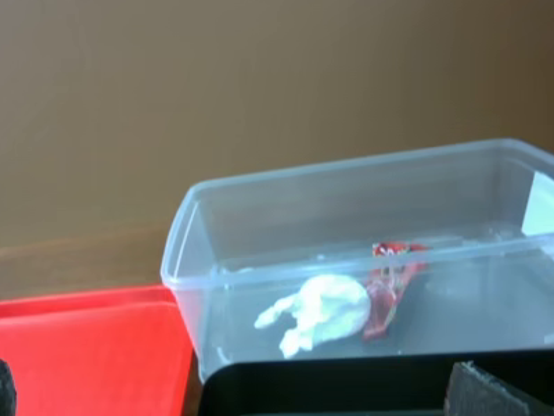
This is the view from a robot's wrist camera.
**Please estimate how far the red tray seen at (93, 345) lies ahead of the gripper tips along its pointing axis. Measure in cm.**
25.6 cm.

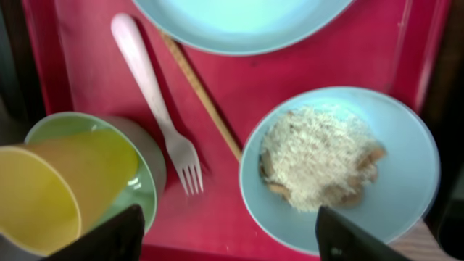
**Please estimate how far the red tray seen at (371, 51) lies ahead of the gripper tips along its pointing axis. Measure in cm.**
10.8 cm.

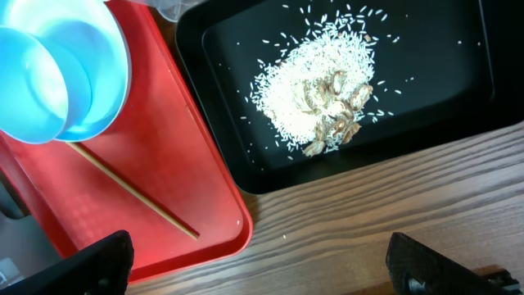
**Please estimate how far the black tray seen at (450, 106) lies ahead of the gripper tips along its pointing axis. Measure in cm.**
17.6 cm.

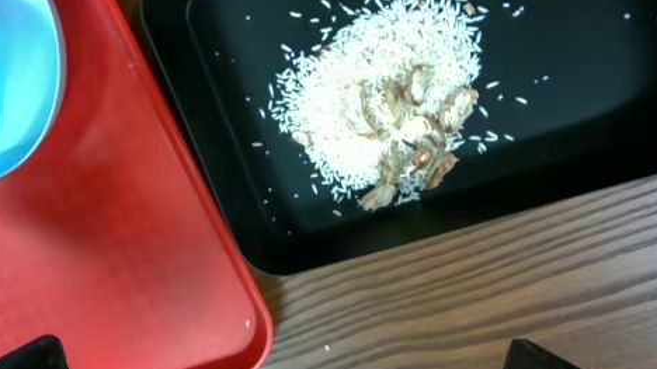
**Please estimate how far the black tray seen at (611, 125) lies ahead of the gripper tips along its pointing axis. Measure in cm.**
17.6 cm.

